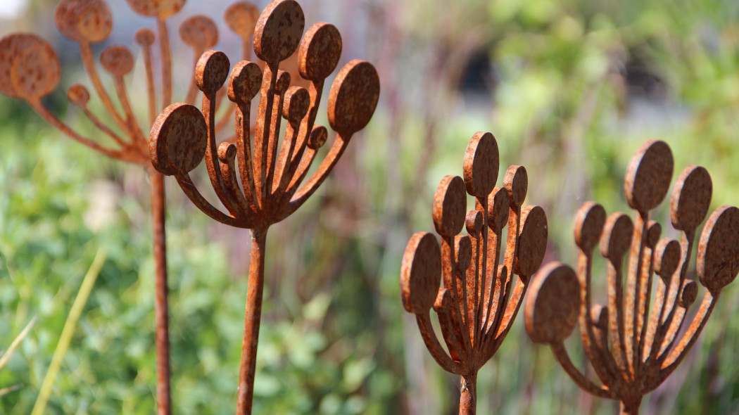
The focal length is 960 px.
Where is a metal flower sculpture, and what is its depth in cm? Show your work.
Location: (474, 263)
Endpoints: (460, 413), (491, 134)
Size in pixels = √((491 - 460)² + (413 - 134)²) = 281 px
True size ≈ 22.1 cm
Depth = focal length · true size / size in pixels = 960 · 22.1 / 281 = 75.5 cm
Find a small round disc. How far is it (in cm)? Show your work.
Location: (420, 273)
Endpoints: (416, 313), (424, 232)
Size in pixels = √((424 - 416)² + (313 - 232)²) = 81 px
True size ≈ 5.9 cm
Depth = focal length · true size / size in pixels = 960 · 5.9 / 81 = 69.9 cm
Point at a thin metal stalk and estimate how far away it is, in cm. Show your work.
Location: (252, 322)
Endpoints: (243, 413), (261, 228)
Size in pixels = √((261 - 243)² + (413 - 228)²) = 186 px
True size ≈ 14.8 cm
Depth = focal length · true size / size in pixels = 960 · 14.8 / 186 = 76.4 cm
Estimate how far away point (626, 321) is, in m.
0.842
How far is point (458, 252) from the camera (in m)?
0.730
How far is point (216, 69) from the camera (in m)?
0.709
